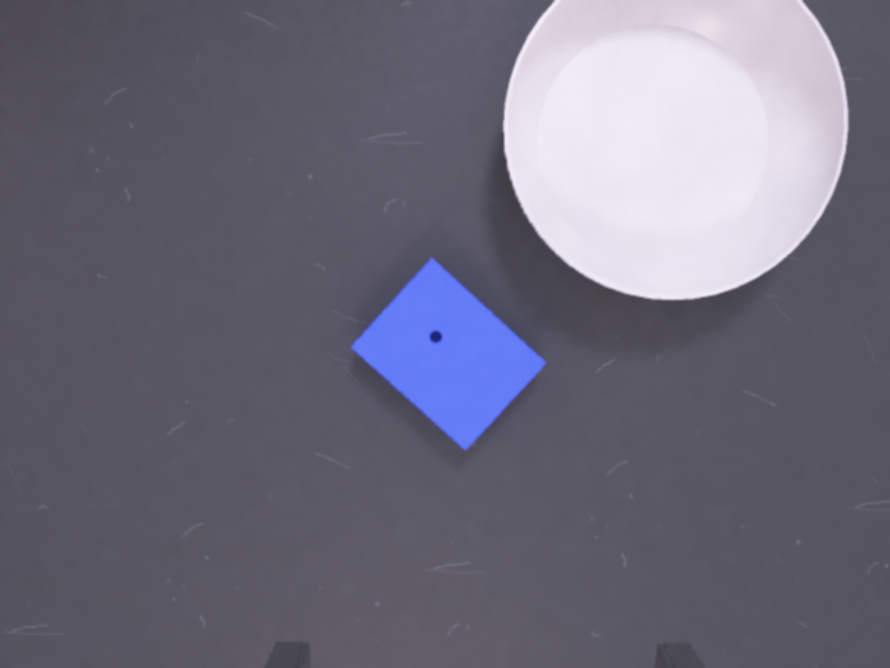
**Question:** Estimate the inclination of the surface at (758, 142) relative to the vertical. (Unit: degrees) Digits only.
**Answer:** 90

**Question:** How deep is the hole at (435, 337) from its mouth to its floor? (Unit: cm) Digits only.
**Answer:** 0.8

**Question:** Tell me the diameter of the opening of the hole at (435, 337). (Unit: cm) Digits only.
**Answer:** 0.6

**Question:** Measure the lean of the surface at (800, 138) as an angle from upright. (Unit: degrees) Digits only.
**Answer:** 40

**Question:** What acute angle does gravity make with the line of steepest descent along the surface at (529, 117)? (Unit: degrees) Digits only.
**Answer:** 46

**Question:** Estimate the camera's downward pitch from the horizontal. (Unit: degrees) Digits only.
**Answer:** 87

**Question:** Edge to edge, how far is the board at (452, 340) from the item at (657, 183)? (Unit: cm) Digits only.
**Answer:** 3.6

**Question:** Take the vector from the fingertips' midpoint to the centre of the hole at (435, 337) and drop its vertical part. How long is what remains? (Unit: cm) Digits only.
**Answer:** 5.6

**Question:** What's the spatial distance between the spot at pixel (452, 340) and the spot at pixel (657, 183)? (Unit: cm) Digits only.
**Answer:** 11.3

